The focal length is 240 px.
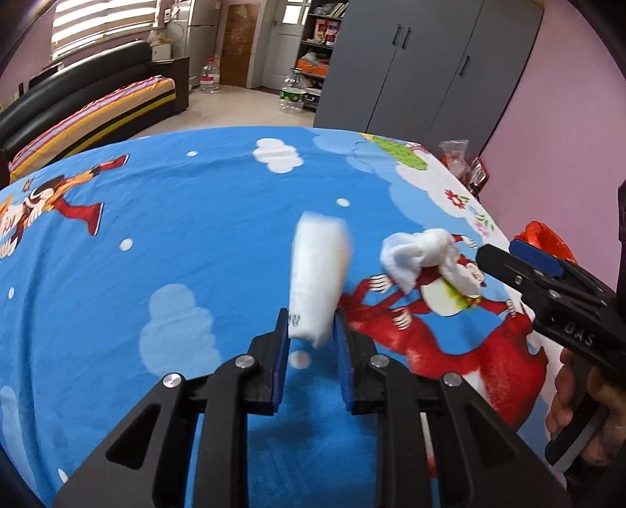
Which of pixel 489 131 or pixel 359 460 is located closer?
pixel 359 460

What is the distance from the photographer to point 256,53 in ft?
6.753

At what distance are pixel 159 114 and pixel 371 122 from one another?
168.2cm

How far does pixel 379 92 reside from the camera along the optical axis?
1.284m

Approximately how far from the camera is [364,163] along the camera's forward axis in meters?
0.307

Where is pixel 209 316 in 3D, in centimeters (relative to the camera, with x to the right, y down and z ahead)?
(-6.6, 3.8, 14.2)

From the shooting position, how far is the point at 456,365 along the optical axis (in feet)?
0.498

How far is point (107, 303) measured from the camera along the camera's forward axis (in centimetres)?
12.4

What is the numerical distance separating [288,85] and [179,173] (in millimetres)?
2114

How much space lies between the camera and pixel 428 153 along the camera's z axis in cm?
41.0

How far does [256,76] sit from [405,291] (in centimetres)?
326.0

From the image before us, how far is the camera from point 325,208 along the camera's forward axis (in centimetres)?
23.0

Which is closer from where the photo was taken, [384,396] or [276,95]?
[384,396]

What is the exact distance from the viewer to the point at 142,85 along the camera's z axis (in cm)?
116.0

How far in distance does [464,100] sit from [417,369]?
169.0 centimetres

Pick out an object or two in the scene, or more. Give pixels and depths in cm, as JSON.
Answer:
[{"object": "white packet", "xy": [319, 278], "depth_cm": 12.2}]

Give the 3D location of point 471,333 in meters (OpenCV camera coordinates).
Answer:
(0.142, 0.069, 0.173)

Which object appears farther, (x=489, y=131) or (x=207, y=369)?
(x=489, y=131)
